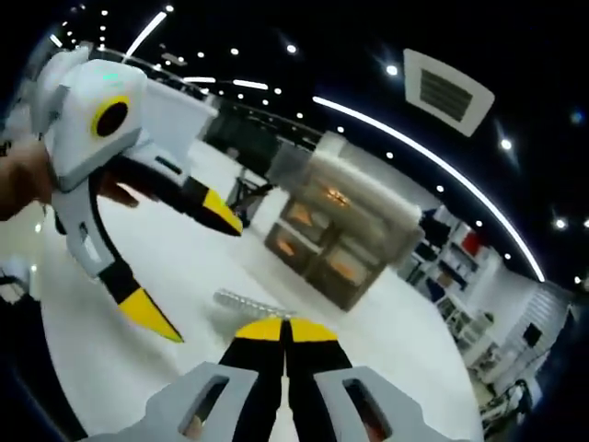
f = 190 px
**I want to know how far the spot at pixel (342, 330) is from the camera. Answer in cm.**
29.4cm

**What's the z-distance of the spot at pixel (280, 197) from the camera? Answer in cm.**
110.8cm

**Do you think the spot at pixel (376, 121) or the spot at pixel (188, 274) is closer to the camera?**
the spot at pixel (188, 274)

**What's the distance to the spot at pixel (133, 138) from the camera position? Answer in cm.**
9.7cm

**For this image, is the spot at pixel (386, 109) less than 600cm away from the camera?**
yes

